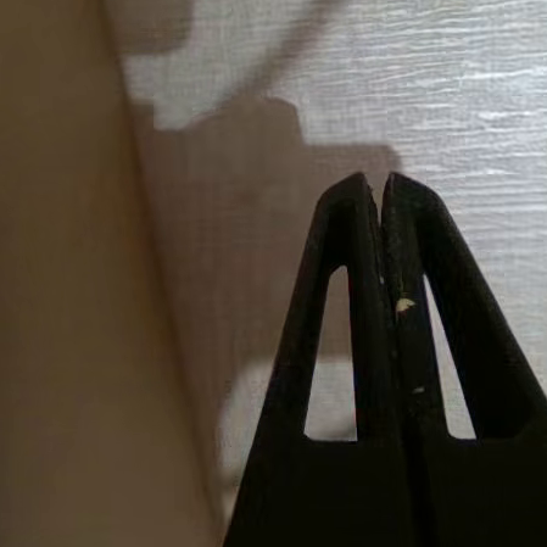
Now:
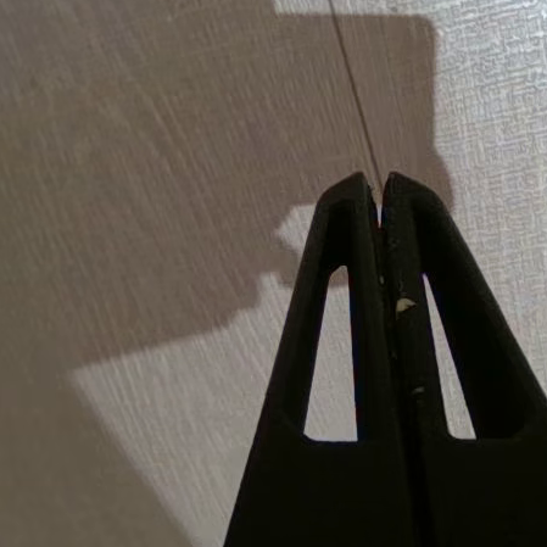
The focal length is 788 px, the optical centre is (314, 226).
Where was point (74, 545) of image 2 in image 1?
out of view
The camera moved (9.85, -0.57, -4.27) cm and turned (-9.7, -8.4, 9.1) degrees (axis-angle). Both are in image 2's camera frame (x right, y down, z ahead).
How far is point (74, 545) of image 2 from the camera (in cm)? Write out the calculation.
Match in image 1: out of view, so can't triangulate
Depth by eye ~ 32.0 cm
